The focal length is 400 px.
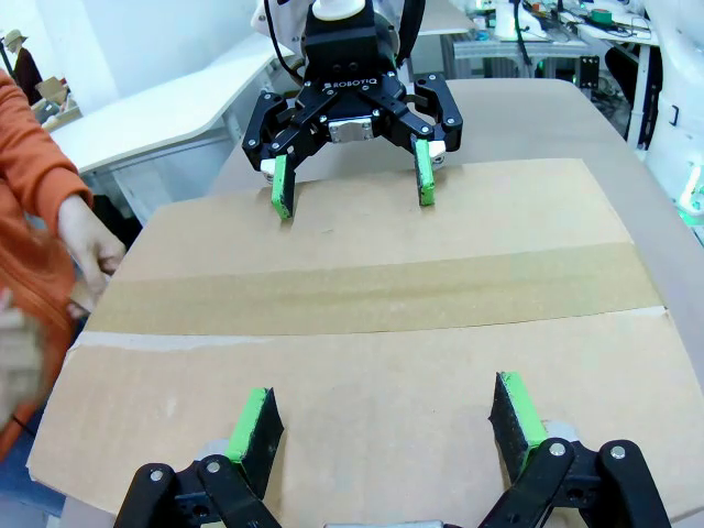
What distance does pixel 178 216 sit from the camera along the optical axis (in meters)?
0.286

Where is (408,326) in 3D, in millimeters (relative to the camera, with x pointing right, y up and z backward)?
(25, -25, -173)

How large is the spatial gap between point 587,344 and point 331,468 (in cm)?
11.4

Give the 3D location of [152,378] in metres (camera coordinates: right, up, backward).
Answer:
(-0.099, -0.054, -0.176)

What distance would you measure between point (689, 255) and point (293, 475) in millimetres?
400

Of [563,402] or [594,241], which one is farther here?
[594,241]

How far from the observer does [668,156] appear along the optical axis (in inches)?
19.08

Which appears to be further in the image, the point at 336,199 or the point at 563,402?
the point at 336,199

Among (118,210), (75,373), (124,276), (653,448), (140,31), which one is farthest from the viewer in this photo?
(118,210)

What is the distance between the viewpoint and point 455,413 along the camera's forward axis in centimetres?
13.9

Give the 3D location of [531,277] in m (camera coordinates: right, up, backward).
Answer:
(0.086, -0.004, -0.179)

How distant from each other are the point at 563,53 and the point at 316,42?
1465 mm

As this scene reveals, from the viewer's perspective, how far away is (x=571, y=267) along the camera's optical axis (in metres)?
0.177

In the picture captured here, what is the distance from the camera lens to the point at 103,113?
3.899 ft

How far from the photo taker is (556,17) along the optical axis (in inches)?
56.04

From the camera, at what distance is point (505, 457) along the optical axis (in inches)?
4.42

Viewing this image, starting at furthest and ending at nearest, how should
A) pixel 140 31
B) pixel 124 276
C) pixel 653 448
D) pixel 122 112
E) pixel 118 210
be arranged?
pixel 118 210, pixel 140 31, pixel 122 112, pixel 124 276, pixel 653 448

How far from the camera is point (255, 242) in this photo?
240mm

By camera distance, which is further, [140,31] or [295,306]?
[140,31]

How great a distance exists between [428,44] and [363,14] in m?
2.625

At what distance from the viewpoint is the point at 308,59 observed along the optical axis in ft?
0.883

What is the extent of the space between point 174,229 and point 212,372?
0.141 metres

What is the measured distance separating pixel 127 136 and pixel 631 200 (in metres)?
1.037
